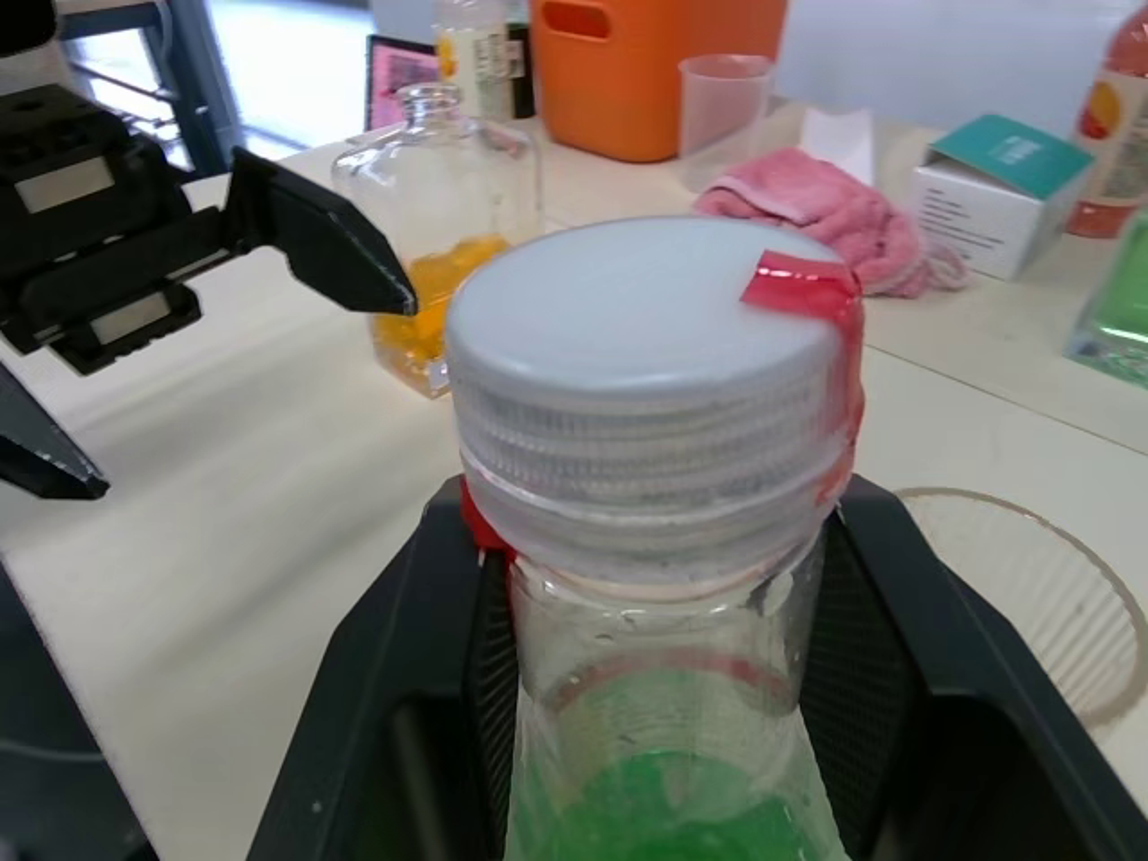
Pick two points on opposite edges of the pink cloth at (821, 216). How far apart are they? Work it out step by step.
Real span ≈ 17.8 cm
Opposite edges: (729, 171), (961, 284)
Span in the image = √((961 − 729)² + (284 − 171)²) = 258 px
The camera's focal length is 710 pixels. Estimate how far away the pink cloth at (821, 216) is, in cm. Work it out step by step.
Distance from the camera = focal length × real span / span in the image = 710 × 17.8 / 258 = 49.0 cm
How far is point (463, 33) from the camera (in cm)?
59.7
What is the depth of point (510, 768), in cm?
6.7
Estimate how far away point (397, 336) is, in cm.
36.5
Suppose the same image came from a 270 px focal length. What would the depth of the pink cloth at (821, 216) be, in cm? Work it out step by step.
Distance from the camera = focal length × real span / span in the image = 270 × 17.8 / 258 = 18.6 cm
